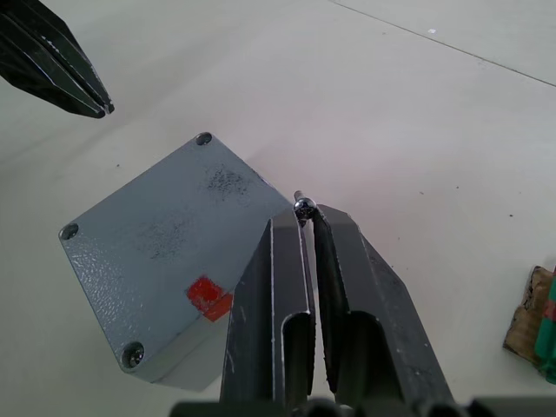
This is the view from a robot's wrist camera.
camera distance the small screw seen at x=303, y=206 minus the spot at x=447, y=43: -14 centimetres
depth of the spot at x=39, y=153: 26 centimetres
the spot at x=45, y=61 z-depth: 14 centimetres
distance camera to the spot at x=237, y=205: 13 centimetres
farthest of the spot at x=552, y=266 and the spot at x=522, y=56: The spot at x=522, y=56
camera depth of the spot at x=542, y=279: 14 centimetres
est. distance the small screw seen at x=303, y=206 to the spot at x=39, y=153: 25 centimetres
